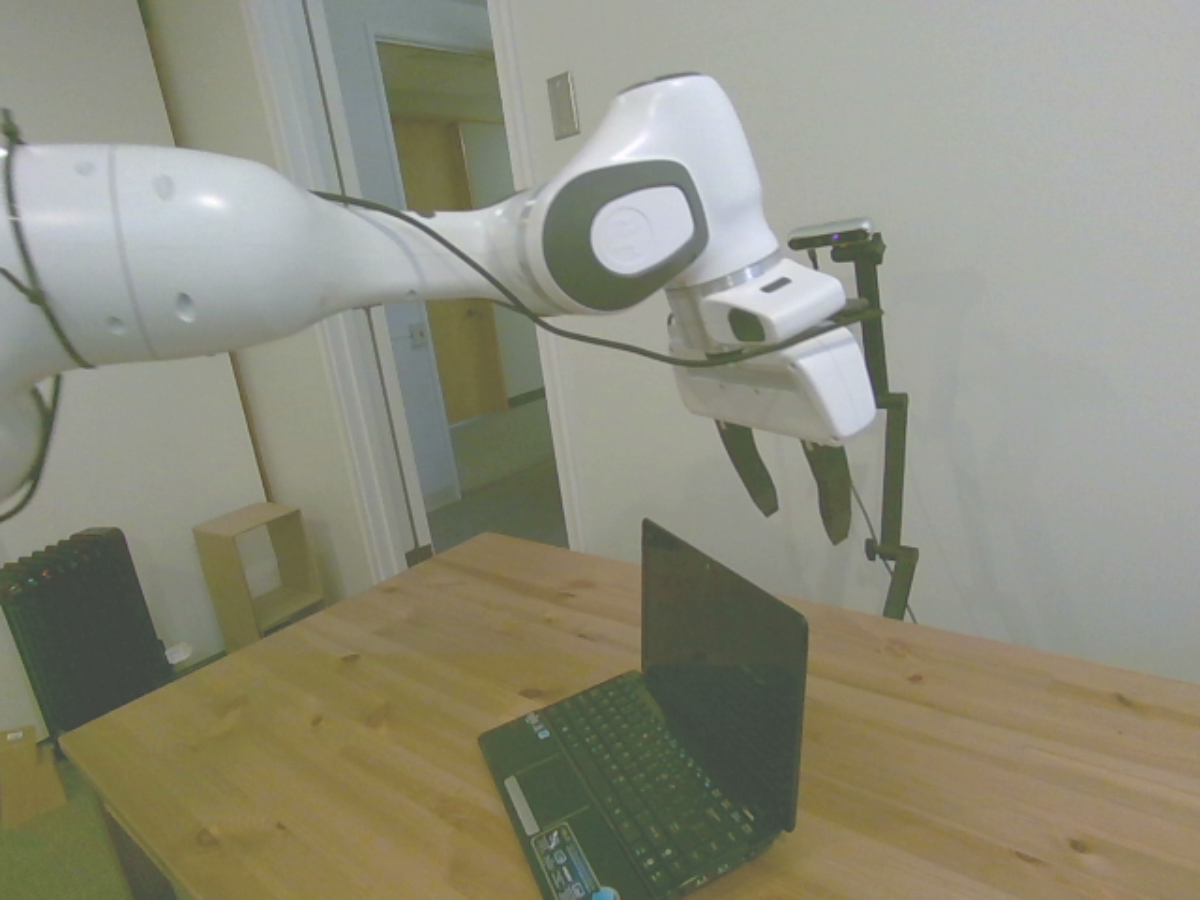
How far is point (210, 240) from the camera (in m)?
0.36
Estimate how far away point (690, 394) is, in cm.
63.9
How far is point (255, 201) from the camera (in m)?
0.37
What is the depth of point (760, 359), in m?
0.52
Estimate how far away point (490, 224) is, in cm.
53.9
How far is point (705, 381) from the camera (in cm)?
60.5
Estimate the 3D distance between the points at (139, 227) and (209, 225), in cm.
2.9
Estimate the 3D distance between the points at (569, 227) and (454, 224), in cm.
12.5
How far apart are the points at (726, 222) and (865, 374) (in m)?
0.14
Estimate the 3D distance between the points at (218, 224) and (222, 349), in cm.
7.0
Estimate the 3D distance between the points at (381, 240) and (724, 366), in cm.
26.6
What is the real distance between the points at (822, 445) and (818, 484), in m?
0.04
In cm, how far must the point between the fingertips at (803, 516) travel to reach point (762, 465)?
5.6
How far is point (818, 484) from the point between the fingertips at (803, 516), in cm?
6.9
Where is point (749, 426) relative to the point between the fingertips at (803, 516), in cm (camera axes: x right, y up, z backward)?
-4.2, 7.4, -1.1
